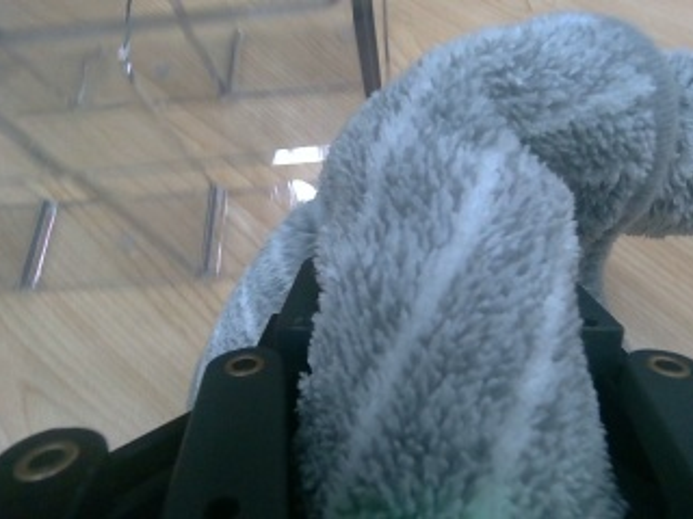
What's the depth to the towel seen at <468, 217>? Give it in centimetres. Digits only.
6.8

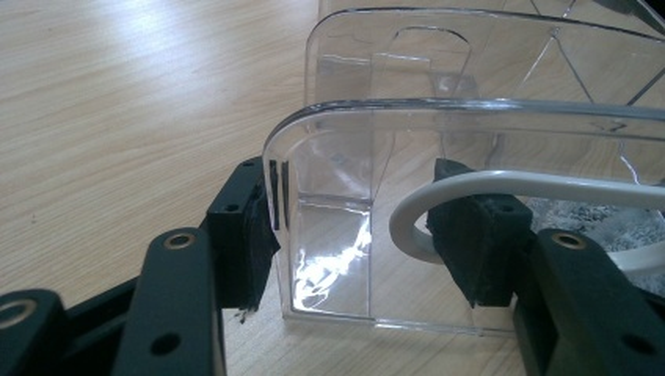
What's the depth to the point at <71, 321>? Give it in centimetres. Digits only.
6.3

